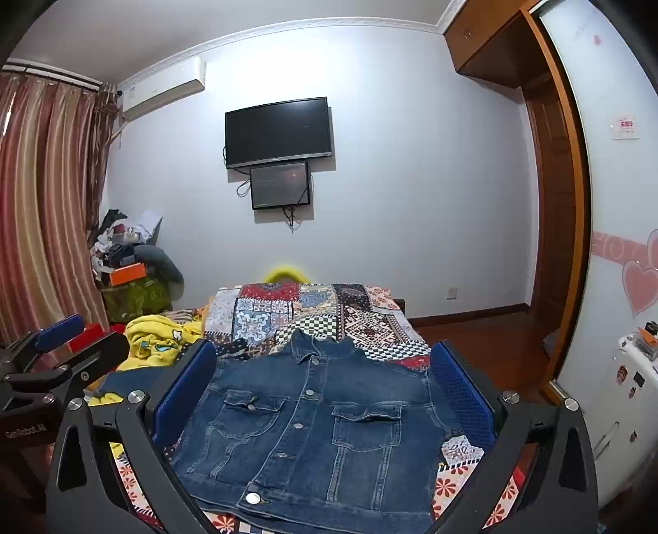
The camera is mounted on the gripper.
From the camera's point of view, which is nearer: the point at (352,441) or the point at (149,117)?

point at (352,441)

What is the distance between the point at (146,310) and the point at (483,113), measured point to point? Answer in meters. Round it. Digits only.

2.9

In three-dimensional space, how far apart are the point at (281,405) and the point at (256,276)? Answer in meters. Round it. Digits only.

1.4

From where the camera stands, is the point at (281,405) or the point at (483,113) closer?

point at (281,405)

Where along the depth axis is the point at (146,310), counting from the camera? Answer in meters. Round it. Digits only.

1.5

